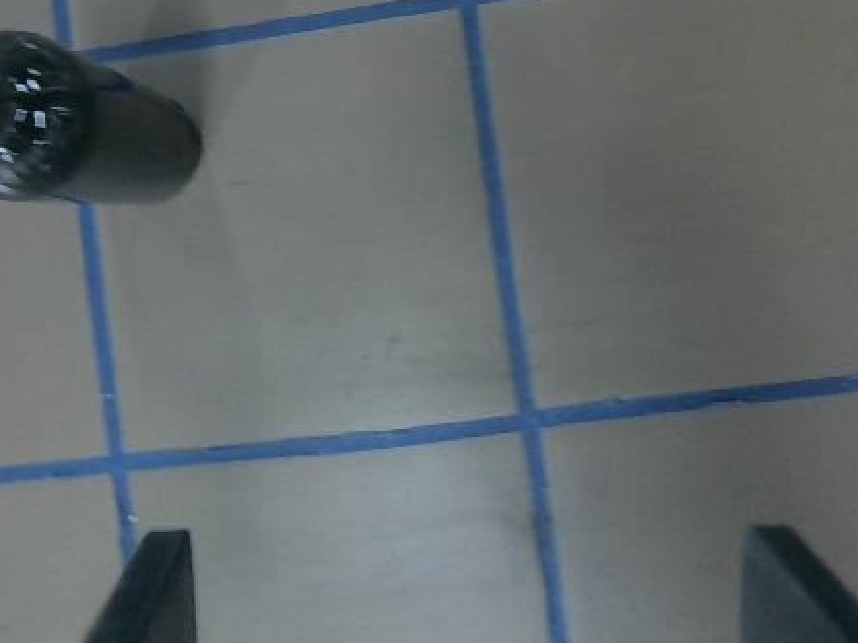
The side of the gripper that the bottle at (30, 121) is on is the left.
The bottle at (30, 121) appears at a camera distance of 13.6 in.
